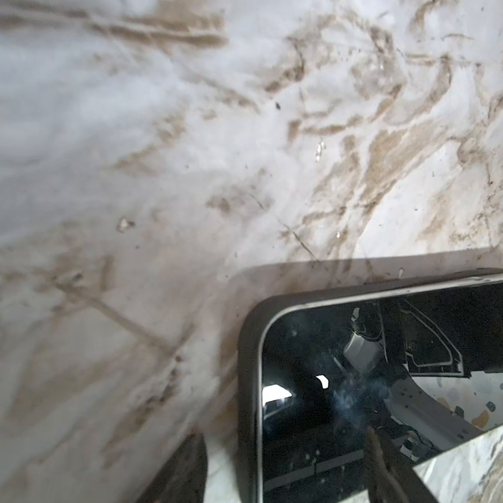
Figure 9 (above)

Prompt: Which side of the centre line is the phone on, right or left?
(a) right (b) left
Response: (a)

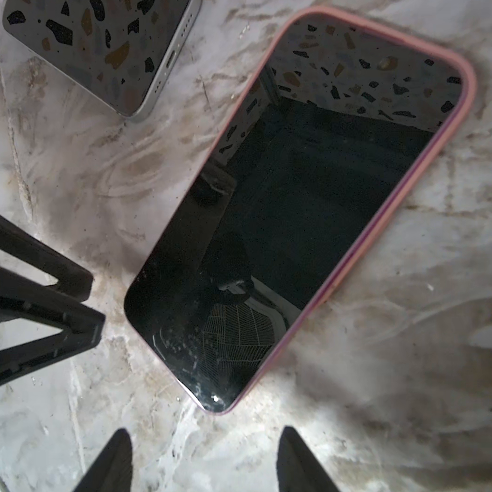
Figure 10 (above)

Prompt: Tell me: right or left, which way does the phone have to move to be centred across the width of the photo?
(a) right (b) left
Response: (b)

